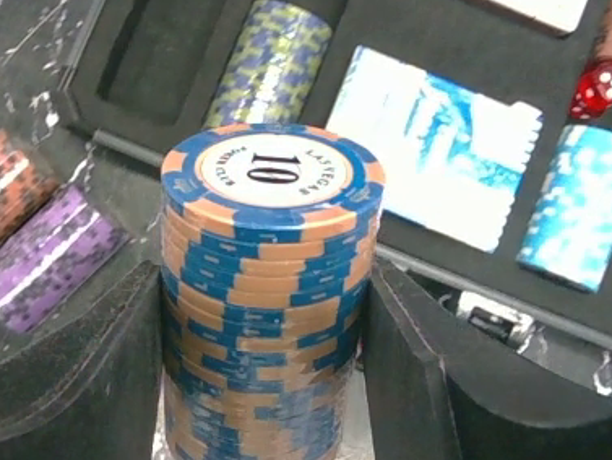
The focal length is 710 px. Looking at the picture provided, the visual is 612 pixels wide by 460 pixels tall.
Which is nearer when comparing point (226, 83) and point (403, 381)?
point (403, 381)

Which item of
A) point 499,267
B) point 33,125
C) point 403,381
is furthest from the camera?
point 33,125

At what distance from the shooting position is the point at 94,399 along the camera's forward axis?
8.5cm

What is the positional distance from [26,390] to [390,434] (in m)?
0.061

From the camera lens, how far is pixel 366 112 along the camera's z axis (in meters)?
0.314

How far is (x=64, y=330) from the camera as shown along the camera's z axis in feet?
0.331

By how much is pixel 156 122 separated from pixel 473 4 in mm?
158

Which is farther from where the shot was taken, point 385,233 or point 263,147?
point 385,233

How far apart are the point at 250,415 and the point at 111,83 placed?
0.787 feet

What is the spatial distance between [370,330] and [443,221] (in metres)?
0.190

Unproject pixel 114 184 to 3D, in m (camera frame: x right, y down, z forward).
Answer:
(-0.101, -0.024, 0.365)

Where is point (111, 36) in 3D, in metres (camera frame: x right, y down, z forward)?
(-0.090, -0.089, 0.315)

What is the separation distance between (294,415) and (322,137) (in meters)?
0.052

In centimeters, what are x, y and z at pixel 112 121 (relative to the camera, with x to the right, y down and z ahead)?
(-8.8, -5.0, 31.5)

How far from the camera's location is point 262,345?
12.0 centimetres

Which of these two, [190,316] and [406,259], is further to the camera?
[406,259]

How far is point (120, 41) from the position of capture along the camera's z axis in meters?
0.323

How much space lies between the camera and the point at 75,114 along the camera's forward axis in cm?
31.4

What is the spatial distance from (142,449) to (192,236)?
0.036 m

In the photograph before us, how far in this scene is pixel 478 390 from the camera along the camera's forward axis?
0.078 m

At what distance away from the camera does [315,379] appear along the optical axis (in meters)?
0.129

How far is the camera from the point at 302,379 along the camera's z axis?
12.7 centimetres

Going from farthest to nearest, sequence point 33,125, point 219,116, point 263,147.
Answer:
point 33,125, point 219,116, point 263,147
